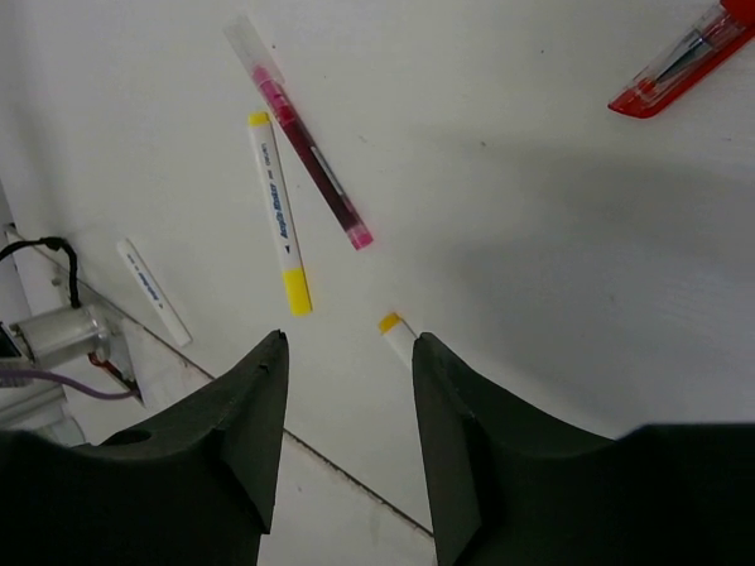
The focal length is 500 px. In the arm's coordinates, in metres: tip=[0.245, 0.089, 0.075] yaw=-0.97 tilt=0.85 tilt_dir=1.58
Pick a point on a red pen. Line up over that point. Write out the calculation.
Red pen: at (725, 28)
Going straight down, the gripper lands at: (499, 256)
Gap right in the image ≈ 0.061 m
Gap up in the image ≈ 0.085 m
Image right, in the arm's axes = (cos(yaw), sin(yaw)) = (cos(-0.97), sin(-0.97)) = (0.565, -0.825)
Image up, in the arm's axes = (-sin(yaw), cos(yaw)) = (0.825, 0.565)
Move = gap right × image right + gap up × image up = 0.061 × (0.565, -0.825) + 0.085 × (0.825, 0.565) = (0.105, -0.002) m
New position = tip + move = (0.245, 0.089) + (0.105, -0.002) = (0.350, 0.087) m
Distance to move = √(0.105² + (-0.002)²) = 0.105 m
Lined up before moving (within 0.02 m)? 0.105 ≥ 0.02, so no
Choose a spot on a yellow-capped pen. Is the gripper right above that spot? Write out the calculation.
Yellow-capped pen: at (263, 137)
Going straight down, the gripper lands at: (499, 256)
Gap right in the image ≈ -0.145 m
Gap up in the image ≈ 0.035 m
Image right, in the arm's axes = (cos(yaw), sin(yaw)) = (cos(-0.97), sin(-0.97)) = (0.565, -0.825)
Image up, in the arm's axes = (-sin(yaw), cos(yaw)) = (0.825, 0.565)
Move = gap right × image right + gap up × image up = -0.145 × (0.565, -0.825) + 0.035 × (0.825, 0.565) = (-0.053, 0.139) m
New position = tip + move = (0.245, 0.089) + (-0.053, 0.139) = (0.192, 0.228) m
Distance to move = √((-0.053)² + 0.139²) = 0.149 m
Lined up (within 0.02 m)? 0.149 ≥ 0.02, so no
